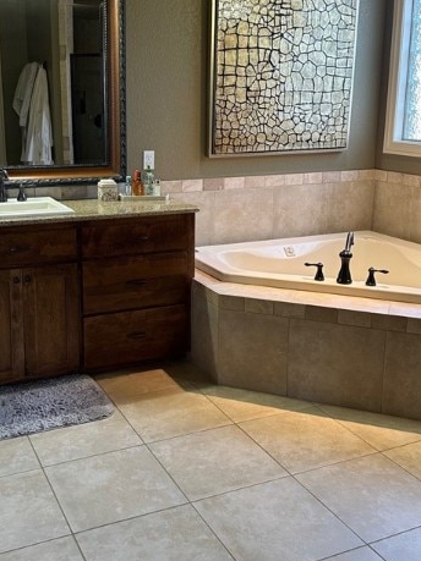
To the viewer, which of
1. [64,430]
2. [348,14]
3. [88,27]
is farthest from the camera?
[348,14]

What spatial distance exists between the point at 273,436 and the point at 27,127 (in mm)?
1938

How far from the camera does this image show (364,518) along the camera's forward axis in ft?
7.36

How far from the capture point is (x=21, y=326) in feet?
9.72

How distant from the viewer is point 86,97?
3.30 metres

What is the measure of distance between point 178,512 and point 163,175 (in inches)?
78.4

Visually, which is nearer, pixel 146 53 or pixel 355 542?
pixel 355 542

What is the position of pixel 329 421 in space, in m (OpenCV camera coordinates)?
(0.52, 0.62, 2.90)

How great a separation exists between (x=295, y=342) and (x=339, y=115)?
173cm

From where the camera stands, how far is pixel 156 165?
360 centimetres

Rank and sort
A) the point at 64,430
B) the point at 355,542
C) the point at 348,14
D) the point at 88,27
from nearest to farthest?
the point at 355,542, the point at 64,430, the point at 88,27, the point at 348,14

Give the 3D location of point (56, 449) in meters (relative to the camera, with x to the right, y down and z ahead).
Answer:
(-0.62, 0.67, 2.59)

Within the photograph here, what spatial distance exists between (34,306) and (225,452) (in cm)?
111

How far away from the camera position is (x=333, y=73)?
394 centimetres

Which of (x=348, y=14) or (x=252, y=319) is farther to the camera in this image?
(x=348, y=14)

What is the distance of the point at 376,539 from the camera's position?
2148 mm

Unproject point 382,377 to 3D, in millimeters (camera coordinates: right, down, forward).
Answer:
(772, 430, 2959)

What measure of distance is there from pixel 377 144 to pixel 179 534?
301 centimetres

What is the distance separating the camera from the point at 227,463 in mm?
2533

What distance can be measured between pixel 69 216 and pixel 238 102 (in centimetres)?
135

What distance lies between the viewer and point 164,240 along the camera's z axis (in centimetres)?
321

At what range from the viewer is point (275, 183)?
13.0 ft
